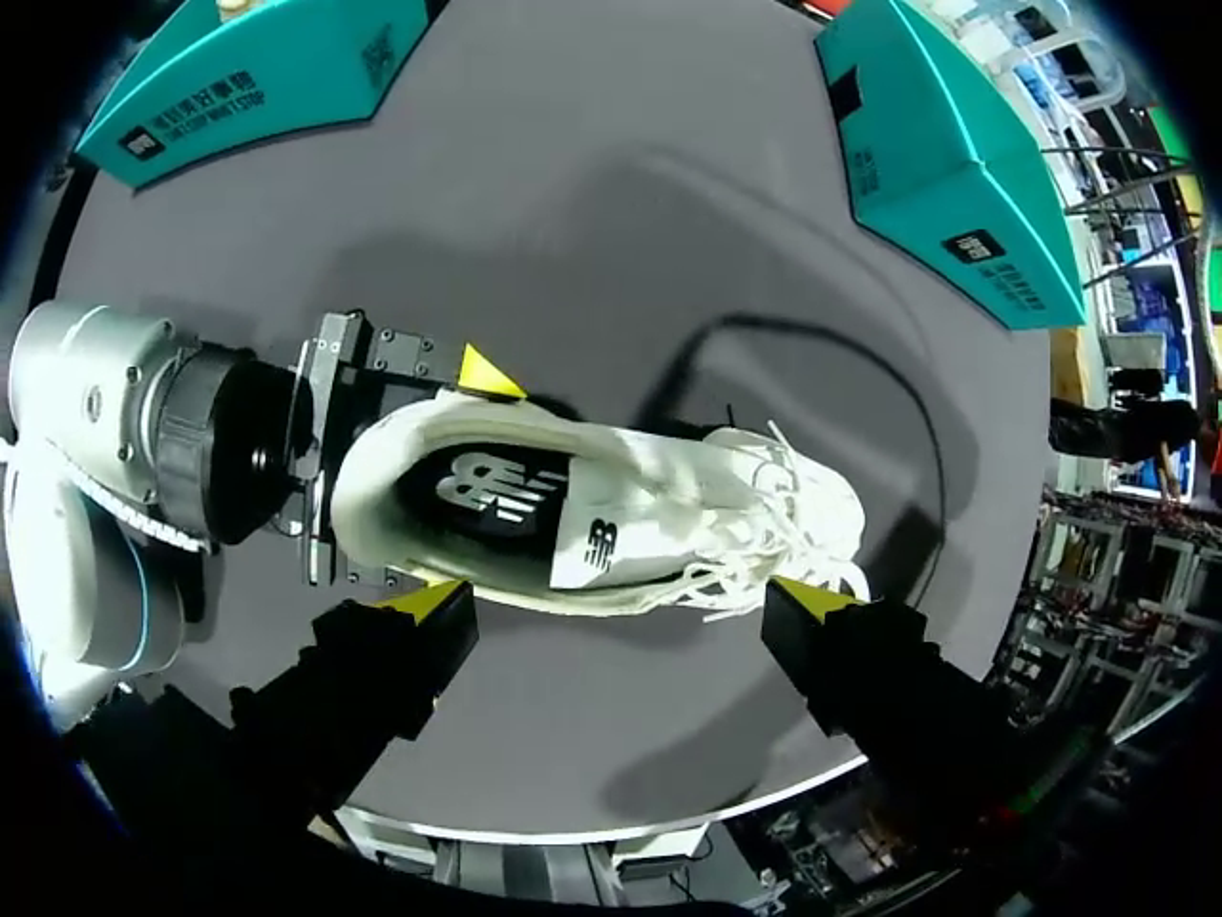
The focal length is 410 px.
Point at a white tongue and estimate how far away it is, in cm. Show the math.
Pixel: (625, 535)
Edge pixels: (559, 521), (697, 546)
Size in the image = √((697 − 559)² + (546 − 521)²) = 140 px
Physical size ≈ 5.8 cm
Depth = focal length × physical size / size in the image = 410 × 5.8 / 140 = 17.0 cm
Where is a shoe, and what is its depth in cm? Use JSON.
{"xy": [455, 514], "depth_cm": 18.3}
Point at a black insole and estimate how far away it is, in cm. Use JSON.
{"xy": [493, 495], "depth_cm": 18.5}
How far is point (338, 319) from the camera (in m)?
0.141
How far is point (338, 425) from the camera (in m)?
0.158
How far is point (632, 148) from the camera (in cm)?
22.9
